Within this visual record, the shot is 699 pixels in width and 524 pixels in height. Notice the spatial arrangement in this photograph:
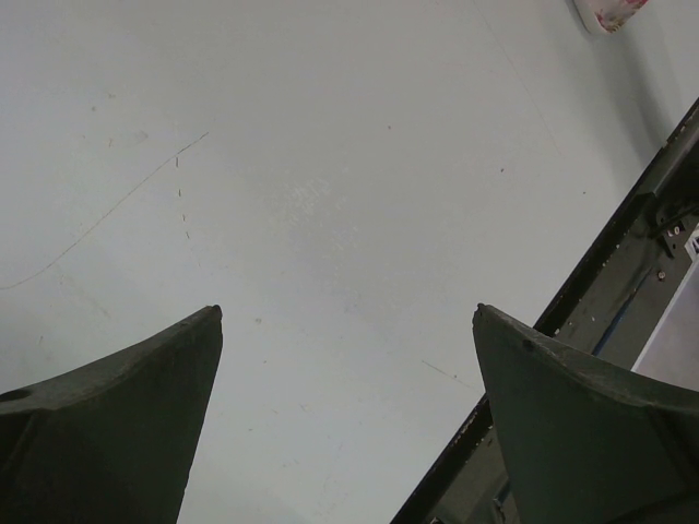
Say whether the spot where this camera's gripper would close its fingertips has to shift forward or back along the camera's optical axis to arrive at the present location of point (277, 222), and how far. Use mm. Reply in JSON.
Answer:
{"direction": "forward", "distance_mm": 145}

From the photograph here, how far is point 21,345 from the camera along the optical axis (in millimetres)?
228

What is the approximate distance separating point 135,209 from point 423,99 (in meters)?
0.236

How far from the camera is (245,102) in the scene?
28.5 cm

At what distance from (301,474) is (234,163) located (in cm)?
22.0

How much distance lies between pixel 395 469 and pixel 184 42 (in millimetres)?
342

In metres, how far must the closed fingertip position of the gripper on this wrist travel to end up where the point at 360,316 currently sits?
0.176

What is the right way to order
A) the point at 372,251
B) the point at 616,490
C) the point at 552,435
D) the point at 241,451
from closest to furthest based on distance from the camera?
1. the point at 616,490
2. the point at 552,435
3. the point at 241,451
4. the point at 372,251

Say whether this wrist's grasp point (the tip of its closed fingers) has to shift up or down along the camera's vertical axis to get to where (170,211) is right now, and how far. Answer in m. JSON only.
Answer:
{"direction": "up", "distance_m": 0.051}

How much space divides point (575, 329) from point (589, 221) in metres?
0.116

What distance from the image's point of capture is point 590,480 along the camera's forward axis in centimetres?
7.7

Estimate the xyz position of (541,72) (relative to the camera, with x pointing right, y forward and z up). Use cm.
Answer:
(18.6, 41.9, 19.1)

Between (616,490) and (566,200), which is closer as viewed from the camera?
(616,490)

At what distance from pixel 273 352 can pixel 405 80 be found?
237mm

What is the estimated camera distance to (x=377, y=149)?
0.332 meters

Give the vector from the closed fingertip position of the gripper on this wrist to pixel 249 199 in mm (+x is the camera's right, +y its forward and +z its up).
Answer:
(-68, 136, 62)

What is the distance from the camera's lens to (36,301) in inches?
9.10

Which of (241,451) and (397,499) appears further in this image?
(397,499)

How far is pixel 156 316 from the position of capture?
0.849ft

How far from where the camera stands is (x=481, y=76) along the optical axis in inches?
15.07

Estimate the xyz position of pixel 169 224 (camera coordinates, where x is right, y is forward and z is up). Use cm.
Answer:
(-11.3, 26.3, 2.5)

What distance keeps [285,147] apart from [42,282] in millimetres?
167

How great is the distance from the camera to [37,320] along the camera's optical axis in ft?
0.759

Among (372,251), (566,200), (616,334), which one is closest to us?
(372,251)

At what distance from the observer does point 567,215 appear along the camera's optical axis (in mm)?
436

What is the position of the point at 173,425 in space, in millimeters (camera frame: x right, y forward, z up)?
(-46, 108, -41)
